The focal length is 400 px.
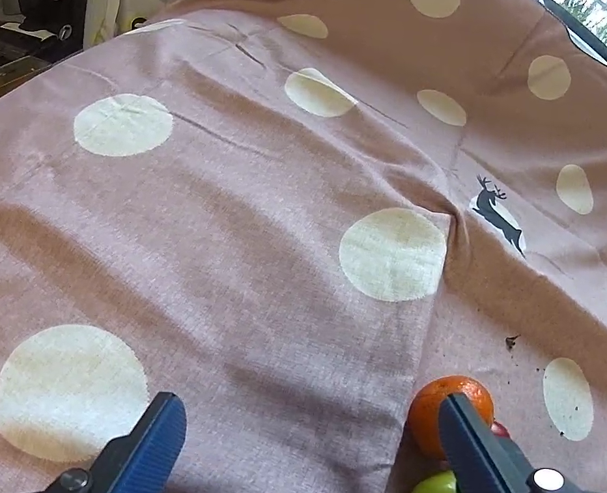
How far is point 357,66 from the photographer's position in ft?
1.418

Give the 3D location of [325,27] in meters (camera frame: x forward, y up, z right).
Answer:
(0.465, 0.288, 0.026)

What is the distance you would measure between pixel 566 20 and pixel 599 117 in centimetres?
78.9

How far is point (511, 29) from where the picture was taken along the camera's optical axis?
0.428 metres

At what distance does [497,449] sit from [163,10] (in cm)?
55.1

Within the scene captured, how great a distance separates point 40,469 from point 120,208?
13.7 cm

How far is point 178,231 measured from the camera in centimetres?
20.5

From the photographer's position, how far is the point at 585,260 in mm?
358

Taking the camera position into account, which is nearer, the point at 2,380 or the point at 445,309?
the point at 2,380

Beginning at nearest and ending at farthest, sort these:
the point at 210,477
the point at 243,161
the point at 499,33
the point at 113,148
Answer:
1. the point at 210,477
2. the point at 113,148
3. the point at 243,161
4. the point at 499,33

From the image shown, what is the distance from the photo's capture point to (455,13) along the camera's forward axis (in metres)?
0.440

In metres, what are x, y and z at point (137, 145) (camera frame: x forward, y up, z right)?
(0.232, 0.066, -0.104)

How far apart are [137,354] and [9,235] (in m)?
0.093

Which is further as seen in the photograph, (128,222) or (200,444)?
(128,222)

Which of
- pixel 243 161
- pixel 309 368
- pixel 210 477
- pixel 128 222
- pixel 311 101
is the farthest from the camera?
pixel 311 101

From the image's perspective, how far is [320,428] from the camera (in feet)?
0.489

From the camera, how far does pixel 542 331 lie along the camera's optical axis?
25.9cm

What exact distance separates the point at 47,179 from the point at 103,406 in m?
0.133

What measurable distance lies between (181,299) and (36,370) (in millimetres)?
76

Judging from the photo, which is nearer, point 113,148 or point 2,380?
point 2,380

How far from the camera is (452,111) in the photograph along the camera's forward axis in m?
0.441

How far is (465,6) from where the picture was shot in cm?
43.4

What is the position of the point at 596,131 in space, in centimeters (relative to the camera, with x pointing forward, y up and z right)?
(43.1, 17.6, 40.1)
